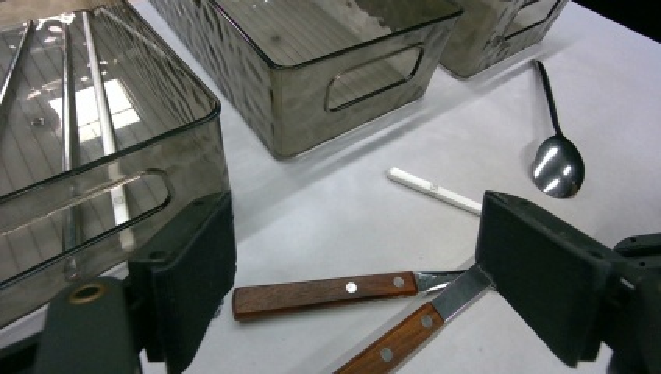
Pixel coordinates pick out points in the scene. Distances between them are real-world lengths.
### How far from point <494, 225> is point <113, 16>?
28.1 cm

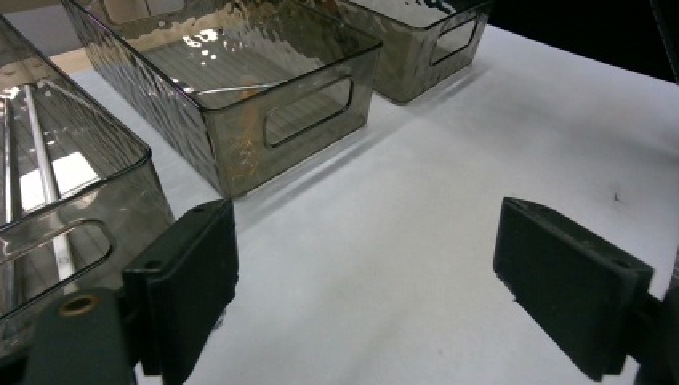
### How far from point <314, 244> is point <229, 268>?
13.8 cm

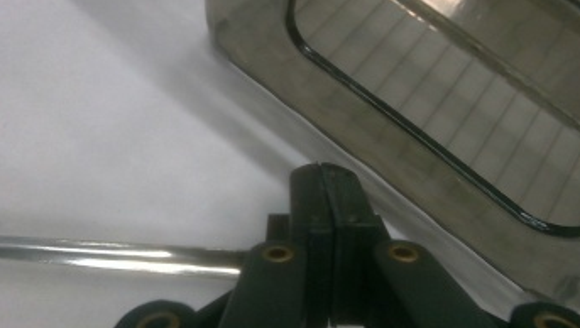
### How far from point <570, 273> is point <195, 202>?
10.3 cm

